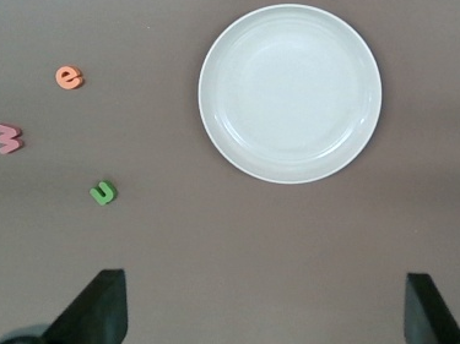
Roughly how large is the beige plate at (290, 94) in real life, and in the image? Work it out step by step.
Actual size ≈ 20.0 cm
Opposite edges: (198, 94), (382, 94)
Apparent size = 382 - 198 = 184 px
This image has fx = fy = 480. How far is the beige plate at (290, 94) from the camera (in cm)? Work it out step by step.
Depth = focal length × actual size / apparent size = 480 × 20.0 / 184 = 52.2 cm
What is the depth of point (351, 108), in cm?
53.2
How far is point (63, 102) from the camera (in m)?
0.542
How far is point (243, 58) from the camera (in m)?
0.525
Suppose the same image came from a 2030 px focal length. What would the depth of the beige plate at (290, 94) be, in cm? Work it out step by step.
Depth = focal length × actual size / apparent size = 2030 × 20.0 / 184 = 220.7 cm
